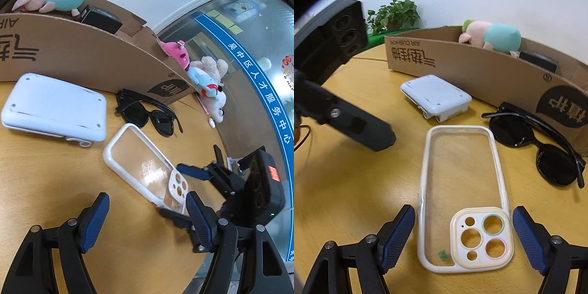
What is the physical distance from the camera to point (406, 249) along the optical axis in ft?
0.36

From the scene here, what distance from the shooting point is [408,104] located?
234 mm

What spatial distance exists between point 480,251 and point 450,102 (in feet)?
0.54

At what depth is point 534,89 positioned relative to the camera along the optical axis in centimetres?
15.9

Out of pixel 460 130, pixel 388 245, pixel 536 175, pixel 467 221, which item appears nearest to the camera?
pixel 388 245

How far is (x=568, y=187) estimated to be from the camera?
13.1 centimetres

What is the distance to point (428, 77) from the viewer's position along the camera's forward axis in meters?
0.24

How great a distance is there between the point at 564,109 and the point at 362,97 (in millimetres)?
325

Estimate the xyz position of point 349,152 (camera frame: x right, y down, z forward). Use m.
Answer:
(-0.118, 0.004, 0.180)

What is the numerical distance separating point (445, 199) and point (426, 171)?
33 millimetres

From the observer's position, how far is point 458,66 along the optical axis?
22.0cm

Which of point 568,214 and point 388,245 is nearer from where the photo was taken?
point 388,245

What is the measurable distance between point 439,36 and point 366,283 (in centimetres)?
55.8

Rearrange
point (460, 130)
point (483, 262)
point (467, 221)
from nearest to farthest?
point (483, 262) < point (467, 221) < point (460, 130)

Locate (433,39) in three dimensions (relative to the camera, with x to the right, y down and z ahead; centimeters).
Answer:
(-3.4, -33.9, 41.3)

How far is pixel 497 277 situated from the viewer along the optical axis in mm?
86

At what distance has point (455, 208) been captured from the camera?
0.13m

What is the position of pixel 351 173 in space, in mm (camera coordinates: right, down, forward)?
(-103, 27, 159)

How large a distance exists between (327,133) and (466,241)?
252mm

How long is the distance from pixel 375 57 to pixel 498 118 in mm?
485

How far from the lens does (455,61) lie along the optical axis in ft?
0.71

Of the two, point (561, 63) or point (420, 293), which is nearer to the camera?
point (420, 293)

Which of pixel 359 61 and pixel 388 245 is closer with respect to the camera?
pixel 388 245
